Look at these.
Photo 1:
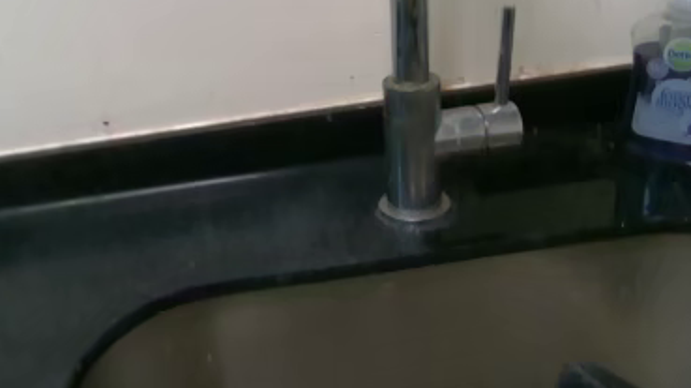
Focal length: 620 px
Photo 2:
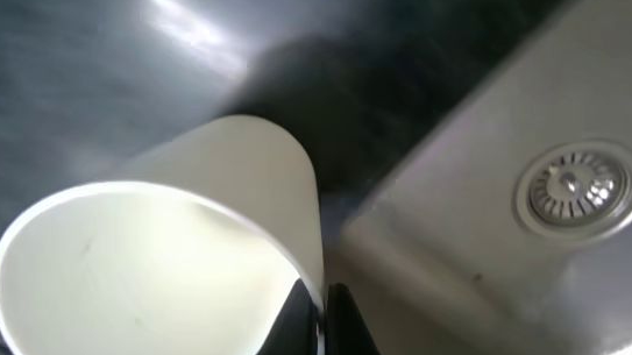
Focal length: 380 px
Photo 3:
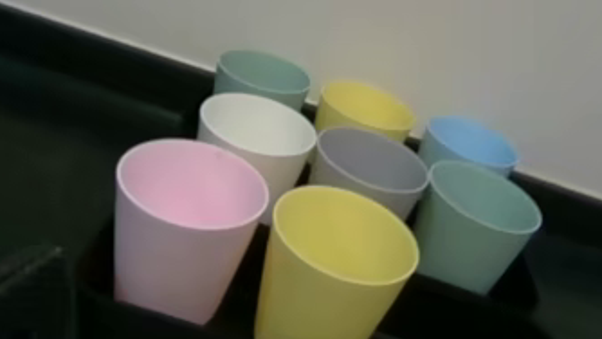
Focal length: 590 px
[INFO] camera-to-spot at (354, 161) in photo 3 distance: 41 centimeters
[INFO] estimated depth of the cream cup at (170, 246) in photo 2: 13 centimeters
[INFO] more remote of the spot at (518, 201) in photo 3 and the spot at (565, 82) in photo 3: The spot at (565, 82) in photo 3
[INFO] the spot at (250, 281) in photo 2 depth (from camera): 13 centimeters
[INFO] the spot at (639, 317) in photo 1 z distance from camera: 44 centimeters
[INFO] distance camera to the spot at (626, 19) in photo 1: 52 centimeters
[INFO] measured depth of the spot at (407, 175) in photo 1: 43 centimeters
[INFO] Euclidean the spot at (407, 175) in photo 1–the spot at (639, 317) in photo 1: 18 centimeters
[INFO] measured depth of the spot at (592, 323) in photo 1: 43 centimeters
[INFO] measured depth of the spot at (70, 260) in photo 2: 10 centimeters
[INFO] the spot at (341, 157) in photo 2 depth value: 17 centimeters
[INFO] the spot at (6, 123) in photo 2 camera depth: 18 centimeters
